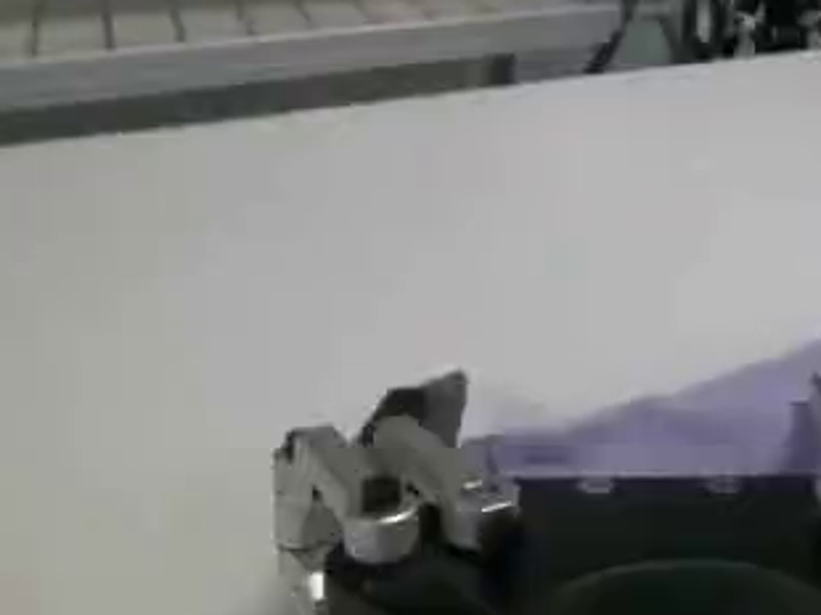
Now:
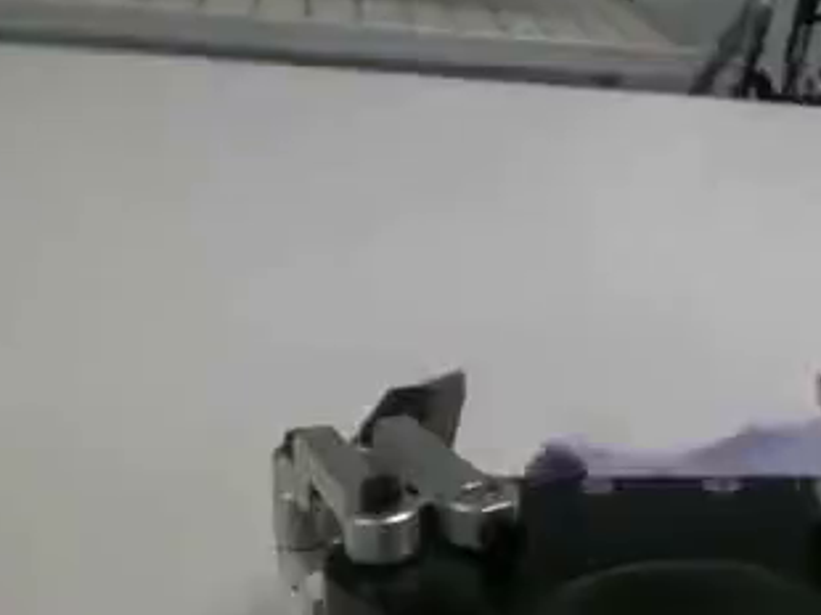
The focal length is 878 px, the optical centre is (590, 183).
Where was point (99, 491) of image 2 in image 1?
out of view
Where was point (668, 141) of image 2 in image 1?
[680, 145]
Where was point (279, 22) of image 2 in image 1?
[74, 63]
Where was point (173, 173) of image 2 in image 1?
out of view
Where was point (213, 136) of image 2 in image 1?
out of view
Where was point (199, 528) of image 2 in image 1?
out of view
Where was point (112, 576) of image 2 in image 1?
out of view
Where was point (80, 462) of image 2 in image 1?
out of view
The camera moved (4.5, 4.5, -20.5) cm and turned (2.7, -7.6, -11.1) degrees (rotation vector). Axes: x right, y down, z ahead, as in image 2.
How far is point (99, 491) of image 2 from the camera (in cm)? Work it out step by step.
Same point in image 1: out of view, so can't triangulate
Depth ≈ 25.2 cm
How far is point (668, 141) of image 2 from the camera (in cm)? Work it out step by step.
Same point in image 1: (680, 145)
Lens distortion: small
With the camera's turn undone = (680, 145) rotated by (-2.7, 7.6, 11.1) degrees = (801, 216)
Shift in x = 801 - 668 = 133 px
Pixels from centre = 801 - 590 = 211 px
Depth = (focal length · move right - pixels from centre · move ahead) / shift = (878 · 4.5 - 211 · (-20.5)) / 133 = (3951 - (-4325.5)) / 133 = 8276.5 / 133 = 62.2 cm
